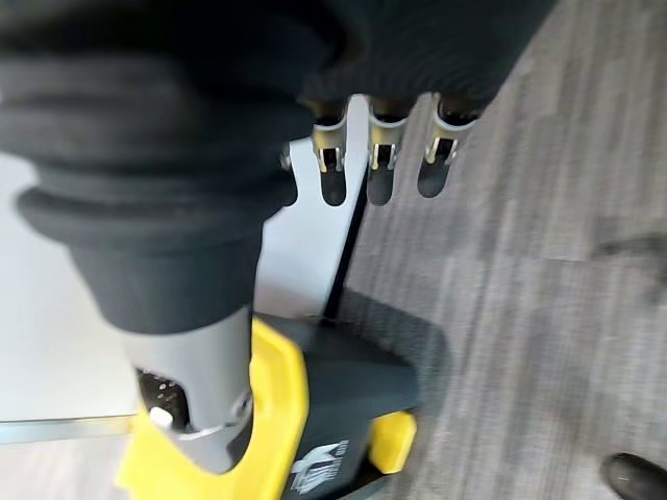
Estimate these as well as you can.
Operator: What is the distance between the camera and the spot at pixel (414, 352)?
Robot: 68.3 centimeters
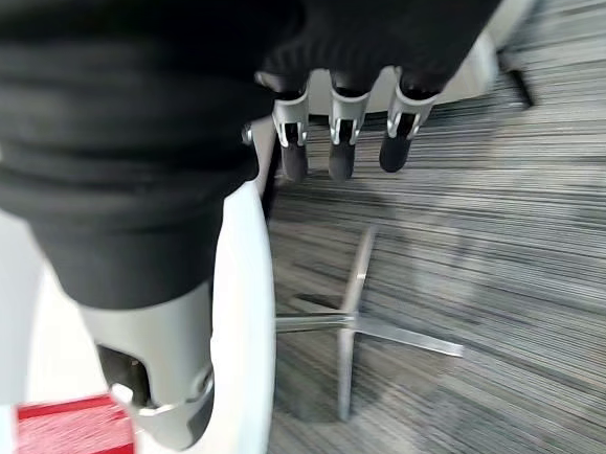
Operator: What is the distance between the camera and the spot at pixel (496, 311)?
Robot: 58.3 centimeters
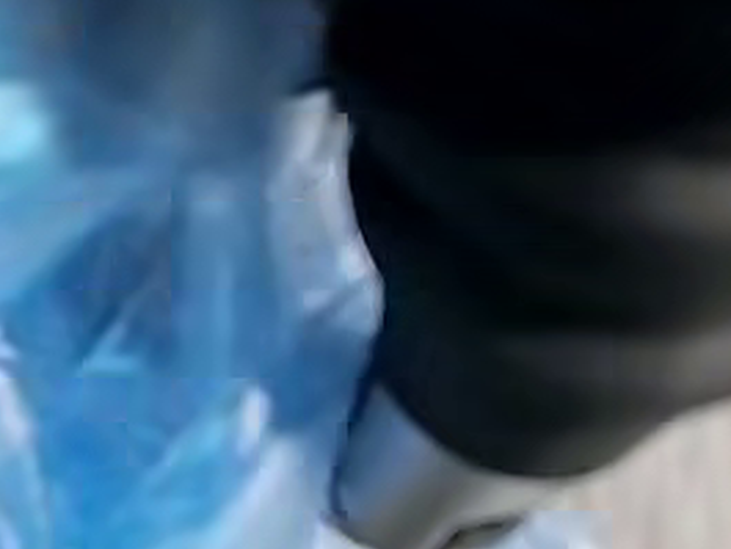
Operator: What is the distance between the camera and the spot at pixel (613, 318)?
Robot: 6.3 centimeters
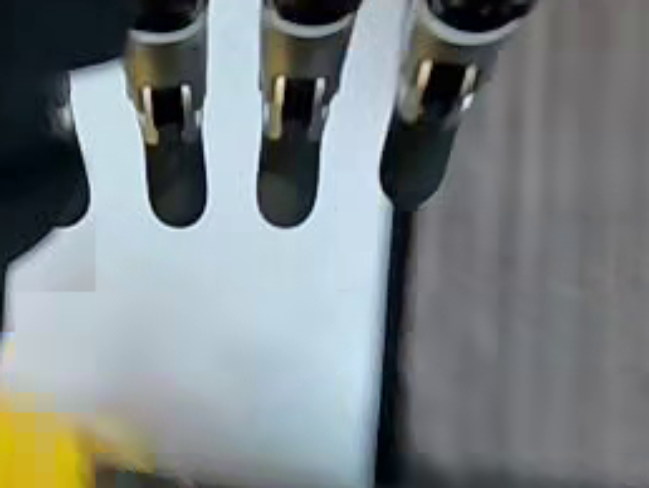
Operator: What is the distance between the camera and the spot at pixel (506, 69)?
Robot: 82.6 centimeters
